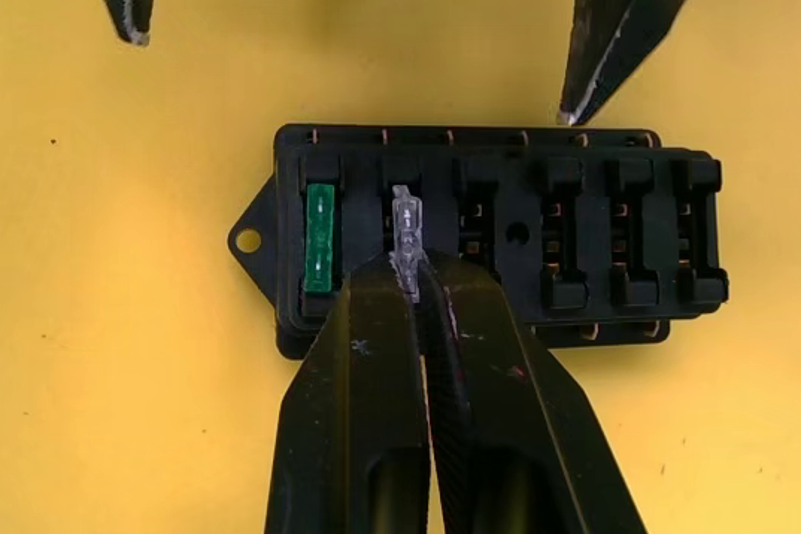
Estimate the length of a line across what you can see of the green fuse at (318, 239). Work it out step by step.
Physical span ≈ 2.0 cm
Edges: (318, 294), (320, 184)
Apparent span = √((320 - 318)² + (294 - 184)²) = 110 px
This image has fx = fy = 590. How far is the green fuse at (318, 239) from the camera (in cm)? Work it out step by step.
Distance = focal length · physical span / apparent span = 590 · 2.0 / 110 = 10.7 cm
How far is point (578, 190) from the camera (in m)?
0.116
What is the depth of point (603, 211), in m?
0.119
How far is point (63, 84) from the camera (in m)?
0.127
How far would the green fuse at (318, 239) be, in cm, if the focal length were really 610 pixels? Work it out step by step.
Distance = focal length · physical span / apparent span = 610 · 2.0 / 110 = 11.1 cm
